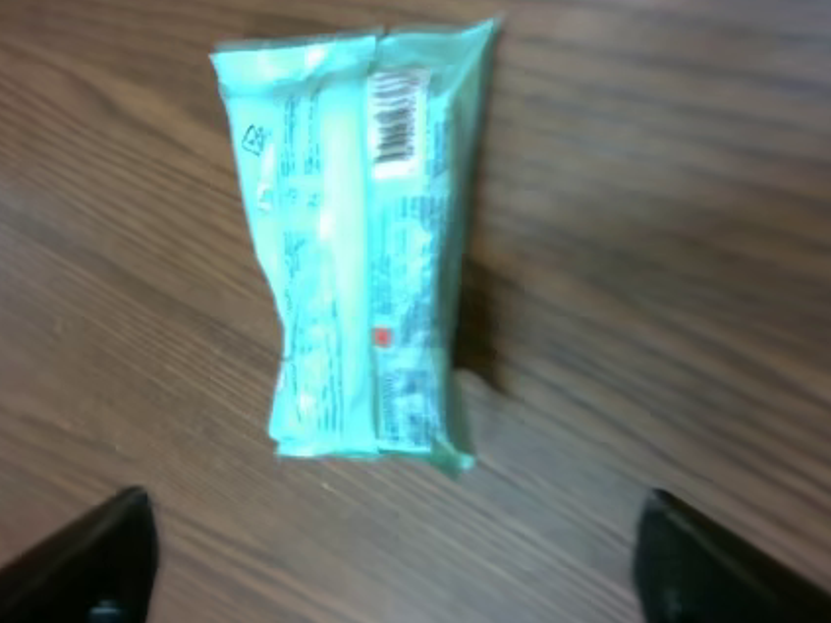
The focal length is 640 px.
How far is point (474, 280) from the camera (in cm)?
19.4
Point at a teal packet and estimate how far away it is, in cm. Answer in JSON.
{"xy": [352, 107], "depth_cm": 16.5}
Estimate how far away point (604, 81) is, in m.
0.165
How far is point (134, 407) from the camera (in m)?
0.275
